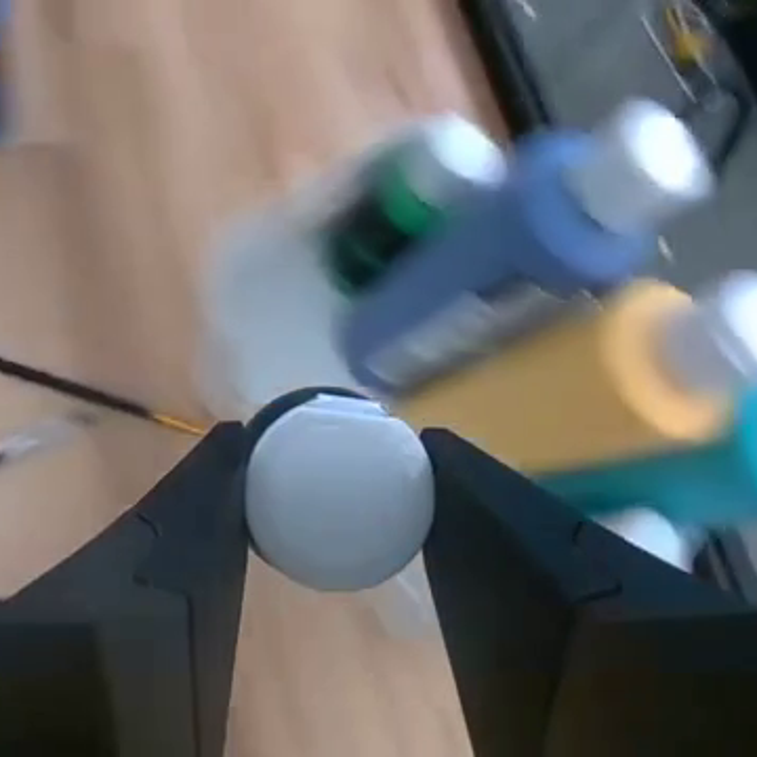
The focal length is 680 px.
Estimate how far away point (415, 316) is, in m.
0.256
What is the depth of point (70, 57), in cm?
31.8
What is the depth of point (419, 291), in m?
0.251
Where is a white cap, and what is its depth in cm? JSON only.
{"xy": [640, 179], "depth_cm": 18.2}
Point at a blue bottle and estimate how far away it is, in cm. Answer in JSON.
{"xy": [551, 238], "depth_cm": 19.8}
